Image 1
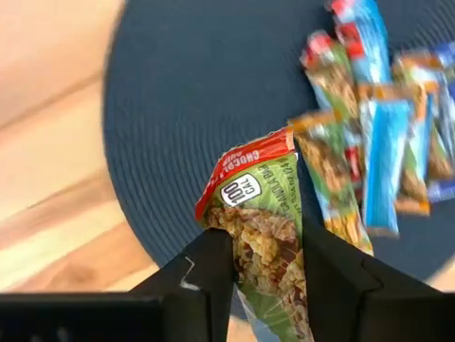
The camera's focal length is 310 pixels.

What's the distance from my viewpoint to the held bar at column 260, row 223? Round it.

9 centimetres

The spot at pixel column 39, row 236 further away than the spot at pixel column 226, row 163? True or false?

True

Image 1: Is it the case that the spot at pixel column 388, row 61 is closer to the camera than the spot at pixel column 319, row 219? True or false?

True

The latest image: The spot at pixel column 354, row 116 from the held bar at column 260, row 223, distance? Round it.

18 centimetres

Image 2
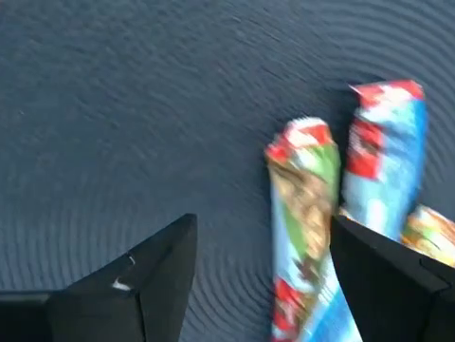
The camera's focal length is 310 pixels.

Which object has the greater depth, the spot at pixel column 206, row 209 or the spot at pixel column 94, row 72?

The spot at pixel column 206, row 209

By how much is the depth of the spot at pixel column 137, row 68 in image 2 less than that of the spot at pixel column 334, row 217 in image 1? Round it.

11 centimetres

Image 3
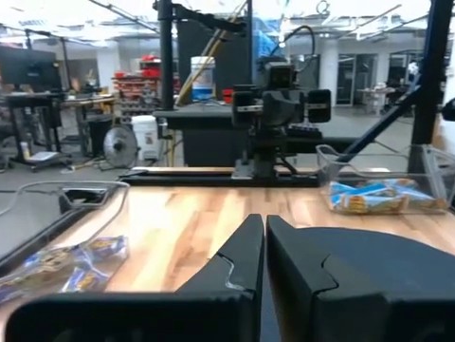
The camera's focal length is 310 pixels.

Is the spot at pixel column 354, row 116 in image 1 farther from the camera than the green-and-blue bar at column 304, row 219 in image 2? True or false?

True

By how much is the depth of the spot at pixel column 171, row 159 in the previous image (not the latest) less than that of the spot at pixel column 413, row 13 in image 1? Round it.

9 centimetres

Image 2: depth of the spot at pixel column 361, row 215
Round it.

15 centimetres

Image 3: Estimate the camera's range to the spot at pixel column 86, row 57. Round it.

464 centimetres

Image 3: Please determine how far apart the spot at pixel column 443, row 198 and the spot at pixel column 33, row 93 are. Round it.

487 centimetres

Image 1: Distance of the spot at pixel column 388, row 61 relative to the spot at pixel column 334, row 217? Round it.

12 centimetres

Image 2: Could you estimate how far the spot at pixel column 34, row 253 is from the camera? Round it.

16 centimetres

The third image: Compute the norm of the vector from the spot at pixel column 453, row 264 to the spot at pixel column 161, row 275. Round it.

51 centimetres

